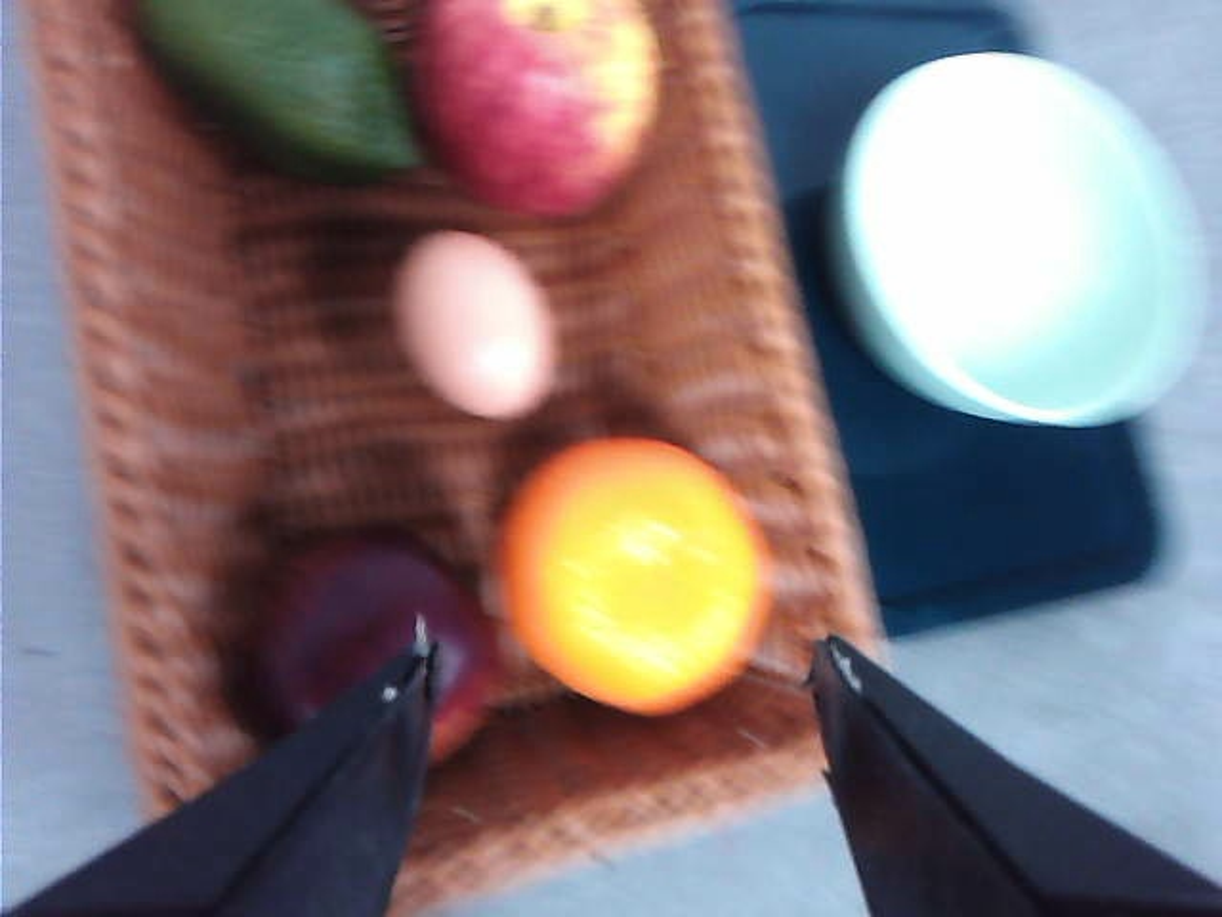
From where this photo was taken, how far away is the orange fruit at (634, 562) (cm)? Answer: 23.7
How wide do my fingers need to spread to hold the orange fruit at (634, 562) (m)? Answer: 0.075
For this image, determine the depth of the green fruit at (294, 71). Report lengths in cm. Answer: 24.5
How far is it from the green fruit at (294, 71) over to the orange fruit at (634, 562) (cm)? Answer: 16.8
